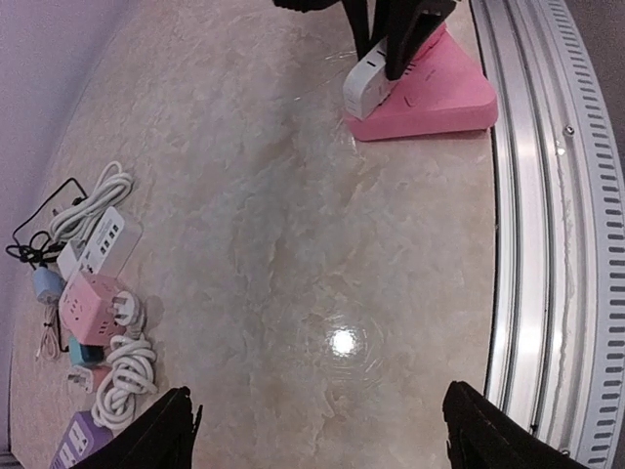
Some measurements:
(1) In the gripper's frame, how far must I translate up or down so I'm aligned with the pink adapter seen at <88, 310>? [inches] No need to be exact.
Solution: Down: 4 inches.
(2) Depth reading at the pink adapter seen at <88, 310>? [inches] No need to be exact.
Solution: 12 inches.
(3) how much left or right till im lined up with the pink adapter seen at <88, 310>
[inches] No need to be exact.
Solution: Left: 9 inches.
